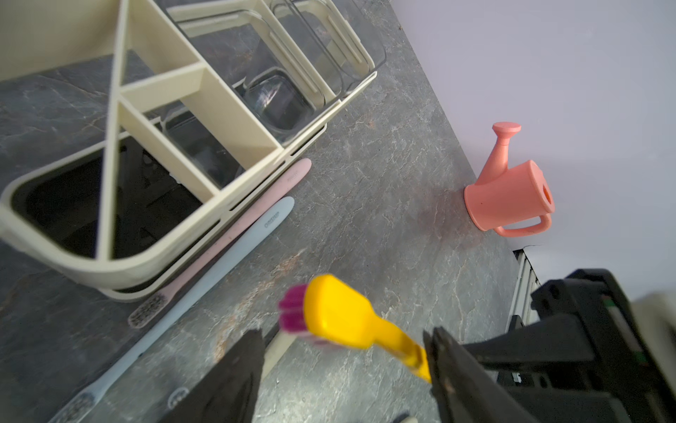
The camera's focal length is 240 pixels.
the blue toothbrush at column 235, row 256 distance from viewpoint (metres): 0.18
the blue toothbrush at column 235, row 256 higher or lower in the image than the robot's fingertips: higher
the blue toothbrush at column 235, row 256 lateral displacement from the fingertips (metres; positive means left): 0.08
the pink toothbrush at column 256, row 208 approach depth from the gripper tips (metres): 0.12
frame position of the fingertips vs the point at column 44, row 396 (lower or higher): higher
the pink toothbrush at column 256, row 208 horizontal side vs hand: left
